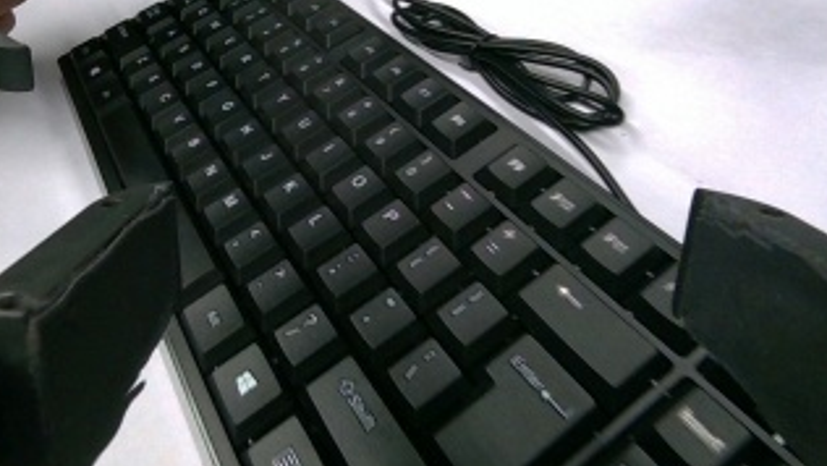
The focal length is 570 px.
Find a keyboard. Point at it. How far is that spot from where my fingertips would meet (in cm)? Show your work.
Where the fingertips would meet: at (413, 198), depth ≈ 11.2 cm
Keyboard: at (425, 328), depth ≈ 15.0 cm
Forward = object depth - fingertip depth = 15.0 - 11.2 = 3.8 cm
Right of the fingertips ≈ 0.6 cm
Down from the fingertips ≈ 3.7 cm
Distance = √(forward² + right² + down²) = √(3.8² + 0.6² + 3.7²) = 5.3 cm
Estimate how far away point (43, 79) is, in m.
0.312
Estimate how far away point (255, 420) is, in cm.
14.3
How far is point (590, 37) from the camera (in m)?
0.241
